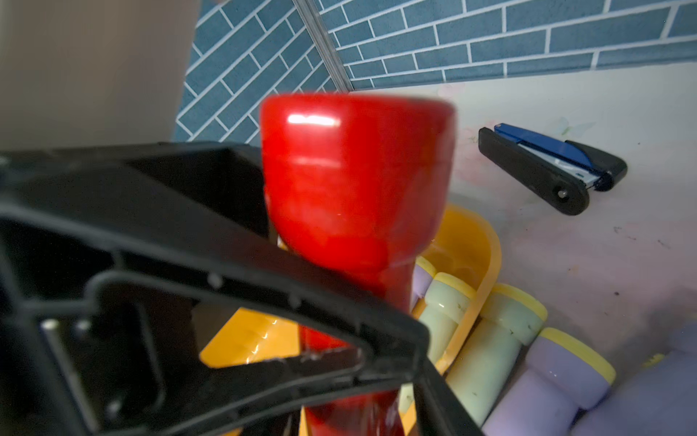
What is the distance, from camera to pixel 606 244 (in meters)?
0.24

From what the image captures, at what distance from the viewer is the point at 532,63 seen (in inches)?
16.98

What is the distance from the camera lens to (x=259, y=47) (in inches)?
22.74

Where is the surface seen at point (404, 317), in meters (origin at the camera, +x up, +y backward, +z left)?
(-0.022, -0.064, -0.014)

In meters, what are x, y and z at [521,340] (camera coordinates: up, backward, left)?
(-0.087, -0.199, -0.139)

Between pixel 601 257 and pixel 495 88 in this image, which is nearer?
pixel 601 257

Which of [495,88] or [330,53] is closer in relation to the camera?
[495,88]

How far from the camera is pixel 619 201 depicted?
0.25 metres

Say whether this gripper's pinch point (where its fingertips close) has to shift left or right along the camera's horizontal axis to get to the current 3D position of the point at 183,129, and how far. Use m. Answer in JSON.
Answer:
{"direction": "left", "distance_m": 0.360}

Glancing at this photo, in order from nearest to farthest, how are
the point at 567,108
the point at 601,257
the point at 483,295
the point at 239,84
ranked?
the point at 483,295, the point at 601,257, the point at 567,108, the point at 239,84

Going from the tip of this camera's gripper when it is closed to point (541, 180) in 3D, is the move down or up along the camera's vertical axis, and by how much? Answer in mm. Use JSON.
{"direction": "up", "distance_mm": 98}

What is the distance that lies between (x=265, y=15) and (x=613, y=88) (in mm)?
664

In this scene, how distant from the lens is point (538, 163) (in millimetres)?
272

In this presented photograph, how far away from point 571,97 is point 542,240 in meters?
0.23

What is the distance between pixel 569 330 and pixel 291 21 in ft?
2.52

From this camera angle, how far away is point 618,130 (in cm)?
29.4

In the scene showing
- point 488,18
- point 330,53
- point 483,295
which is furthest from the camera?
point 330,53

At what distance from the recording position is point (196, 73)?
0.51 metres

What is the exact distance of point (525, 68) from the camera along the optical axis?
0.44m

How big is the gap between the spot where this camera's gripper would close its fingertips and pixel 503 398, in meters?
0.17

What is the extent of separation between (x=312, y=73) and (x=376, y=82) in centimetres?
18.1

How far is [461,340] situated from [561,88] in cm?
40.2

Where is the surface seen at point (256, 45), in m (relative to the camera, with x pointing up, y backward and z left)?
(0.395, -0.573, 0.222)

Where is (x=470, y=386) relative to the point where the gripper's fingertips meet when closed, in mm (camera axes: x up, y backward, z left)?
(-69, -100, -94)

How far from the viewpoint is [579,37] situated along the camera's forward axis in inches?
14.57

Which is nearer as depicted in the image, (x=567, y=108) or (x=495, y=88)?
(x=567, y=108)

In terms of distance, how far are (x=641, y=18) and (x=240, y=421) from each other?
0.56m
